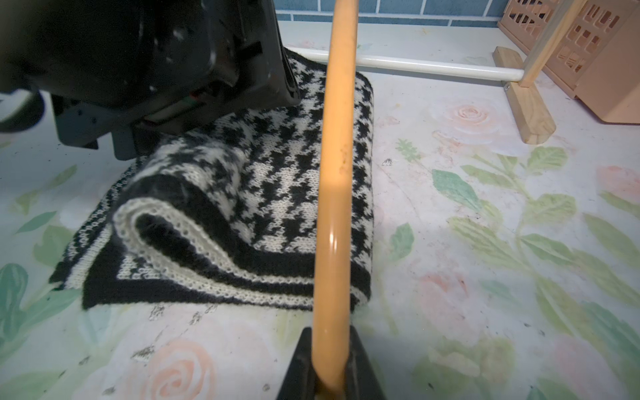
Input: How much more distant from the viewpoint is pixel (561, 192) than pixel (553, 375)?
A: 3.9 cm
B: 7.9 cm
Output: B: 7.9 cm
Input: Estimate the camera's range to pixel (329, 166).
A: 3.8 cm
B: 17.3 cm
C: 36.7 cm
D: 8.1 cm
Output: D: 8.1 cm
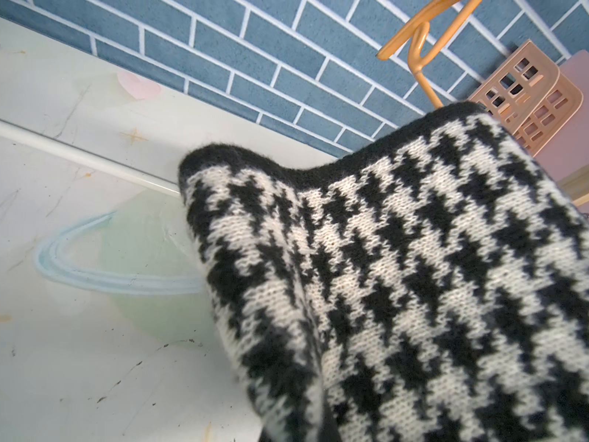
Input: Estimate the camera's range to pixel (537, 59).
A: 37.4 cm
B: 18.4 cm
Output: A: 37.4 cm
